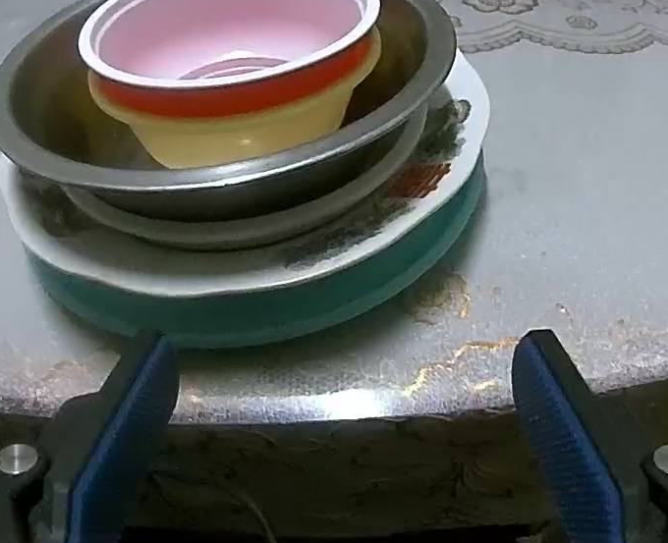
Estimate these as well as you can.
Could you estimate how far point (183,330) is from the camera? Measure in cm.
18.9
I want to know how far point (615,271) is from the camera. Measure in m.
0.217
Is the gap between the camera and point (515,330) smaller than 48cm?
Yes
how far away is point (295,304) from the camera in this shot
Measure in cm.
18.7
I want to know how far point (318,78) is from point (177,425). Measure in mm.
124
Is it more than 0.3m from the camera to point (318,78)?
No
